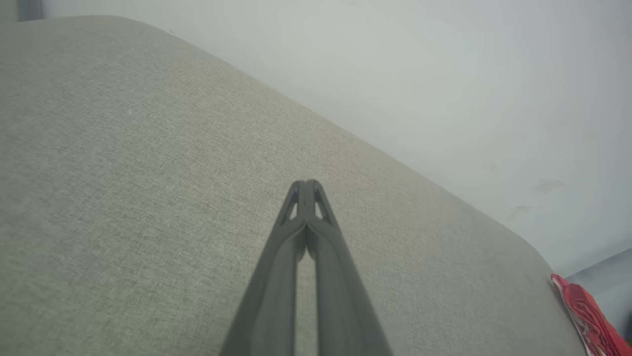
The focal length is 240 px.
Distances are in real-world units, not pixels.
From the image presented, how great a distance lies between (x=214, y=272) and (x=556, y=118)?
83.0 cm

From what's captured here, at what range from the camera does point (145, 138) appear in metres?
0.212

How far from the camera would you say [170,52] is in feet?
1.147

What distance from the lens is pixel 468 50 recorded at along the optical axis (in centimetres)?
52.8

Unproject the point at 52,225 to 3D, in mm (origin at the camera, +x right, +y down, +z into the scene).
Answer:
(-163, 34, 139)

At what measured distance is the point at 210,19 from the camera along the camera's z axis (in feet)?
1.788

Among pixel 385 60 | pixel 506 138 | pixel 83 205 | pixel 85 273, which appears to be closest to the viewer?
pixel 85 273

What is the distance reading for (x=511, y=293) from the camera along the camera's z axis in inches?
13.50

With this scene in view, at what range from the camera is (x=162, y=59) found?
1.054 feet

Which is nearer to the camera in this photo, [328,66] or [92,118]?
[92,118]

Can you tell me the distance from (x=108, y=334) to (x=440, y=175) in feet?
2.532

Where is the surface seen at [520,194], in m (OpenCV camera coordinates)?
(0.632, 0.077, 0.727)

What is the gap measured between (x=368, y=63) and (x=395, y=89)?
0.095m

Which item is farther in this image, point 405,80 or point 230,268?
point 405,80

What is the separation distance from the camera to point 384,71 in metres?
0.570

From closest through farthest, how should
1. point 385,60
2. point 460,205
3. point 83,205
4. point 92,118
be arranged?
1. point 83,205
2. point 92,118
3. point 460,205
4. point 385,60

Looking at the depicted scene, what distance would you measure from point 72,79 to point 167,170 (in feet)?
0.465

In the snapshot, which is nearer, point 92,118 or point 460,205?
point 92,118

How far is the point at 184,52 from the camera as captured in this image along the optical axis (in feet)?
1.231

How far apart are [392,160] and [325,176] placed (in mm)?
220

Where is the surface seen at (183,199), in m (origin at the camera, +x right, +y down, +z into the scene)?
(-0.107, 0.024, 0.193)

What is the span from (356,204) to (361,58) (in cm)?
40.2

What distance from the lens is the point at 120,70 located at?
0.261 meters
